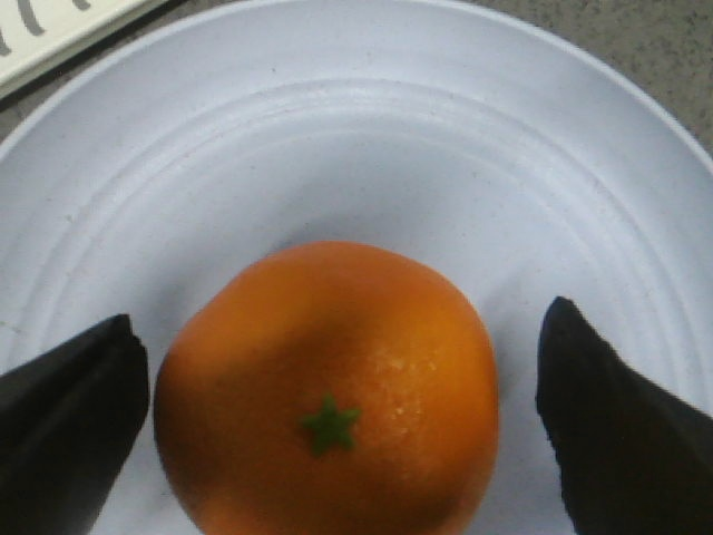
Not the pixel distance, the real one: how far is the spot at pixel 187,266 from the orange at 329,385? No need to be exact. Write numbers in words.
Eight centimetres.
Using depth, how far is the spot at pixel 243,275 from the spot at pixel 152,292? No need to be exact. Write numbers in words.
Six centimetres.
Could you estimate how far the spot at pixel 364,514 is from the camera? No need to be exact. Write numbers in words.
Ten centimetres.
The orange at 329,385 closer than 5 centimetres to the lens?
No.
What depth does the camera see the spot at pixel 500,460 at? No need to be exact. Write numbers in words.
Sixteen centimetres.
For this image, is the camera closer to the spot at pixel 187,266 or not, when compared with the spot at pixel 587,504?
No.
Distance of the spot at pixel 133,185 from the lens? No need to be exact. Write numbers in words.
Sixteen centimetres.
